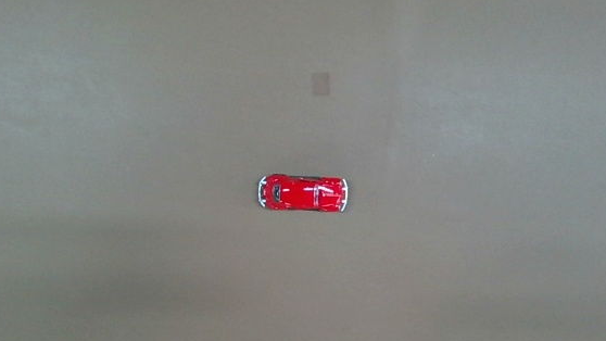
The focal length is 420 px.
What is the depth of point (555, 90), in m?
0.560
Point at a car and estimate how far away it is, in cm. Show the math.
Location: (280, 191)
Edges: (257, 191), (346, 193)
Size in pixels = sqrt((346 - 257)^2 + (193 - 191)^2) = 89 px
Real size: about 11.8 cm
Distance from the camera = focal length * real size / size in pixels = 420 * 11.8 / 89 = 55.7 cm
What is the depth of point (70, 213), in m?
0.564
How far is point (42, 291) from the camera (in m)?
0.581
